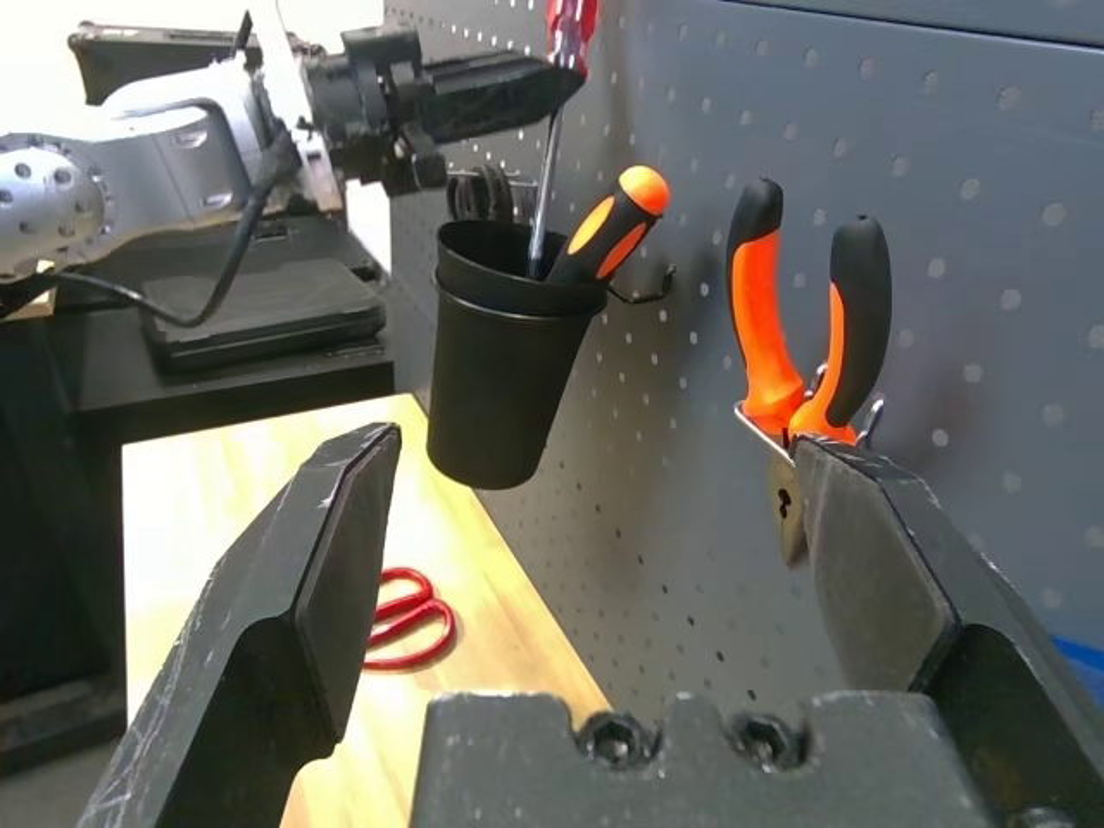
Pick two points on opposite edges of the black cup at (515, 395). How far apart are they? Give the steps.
Physical span ≈ 13.0 cm
Endpoints: (511, 486), (523, 228)
Span in pixels = √((523 − 511)² + (486 − 228)²) = 258 px
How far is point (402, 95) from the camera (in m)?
0.28
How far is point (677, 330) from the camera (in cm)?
33.3
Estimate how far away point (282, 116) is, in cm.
27.4
